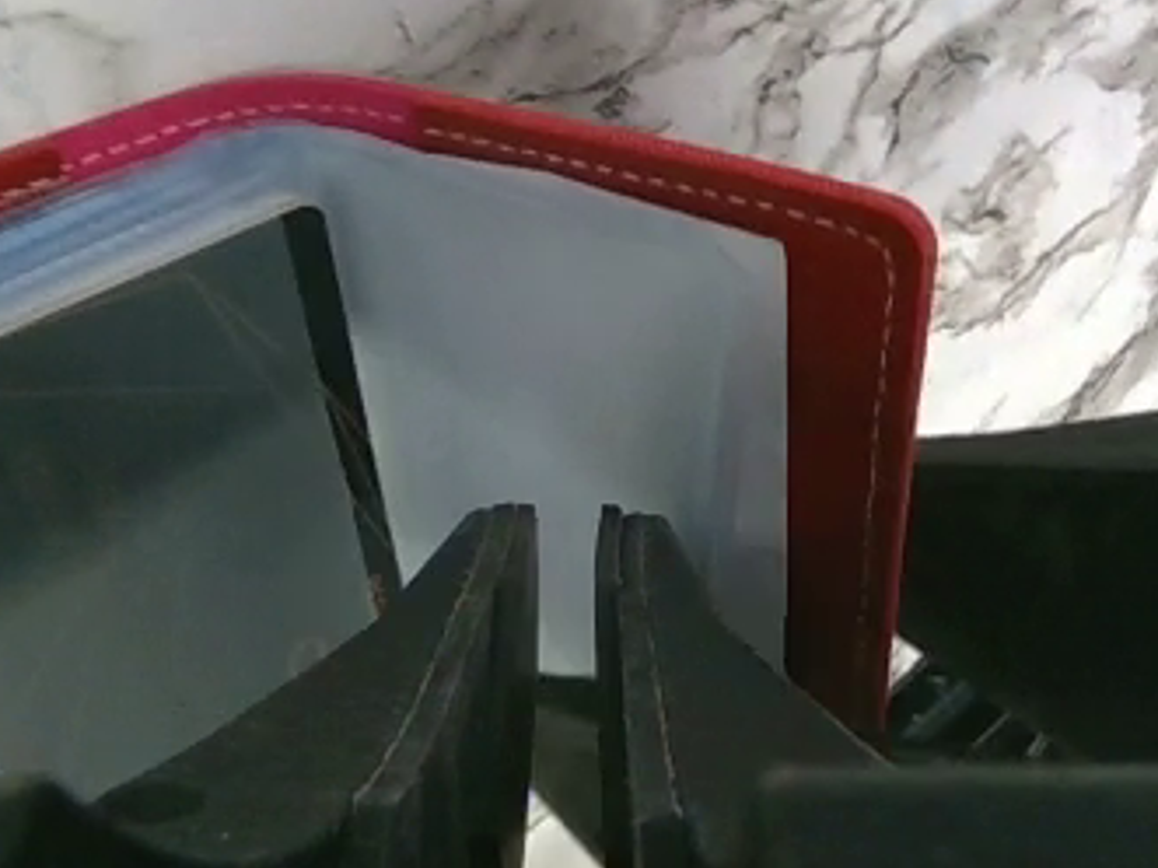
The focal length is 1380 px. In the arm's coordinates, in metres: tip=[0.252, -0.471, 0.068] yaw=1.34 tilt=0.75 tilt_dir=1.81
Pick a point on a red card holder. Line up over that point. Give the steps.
Red card holder: at (855, 246)
Where the gripper would land: (444, 441)
Error right in the picture ~ 0.018 m
Error up in the picture ~ 0.037 m
Picture right, in the arm's axes = (cos(yaw), sin(yaw)) = (cos(1.34), sin(1.34)) = (0.229, 0.973)
Picture up, in the arm's axes = (-sin(yaw), cos(yaw)) = (-0.973, 0.229)
Move = error right * picture right + error up * picture up = 0.018 * (0.229, 0.973) + 0.037 * (-0.973, 0.229) = (-0.032, 0.026) m
Target = tip + move = (0.252, -0.471) + (-0.032, 0.026) = (0.220, -0.445) m
Length of the move = sqrt((-0.032)**2 + 0.026**2) = 0.041 m
Lined up already (within 0.02 m)? 0.041 >= 0.02, so no
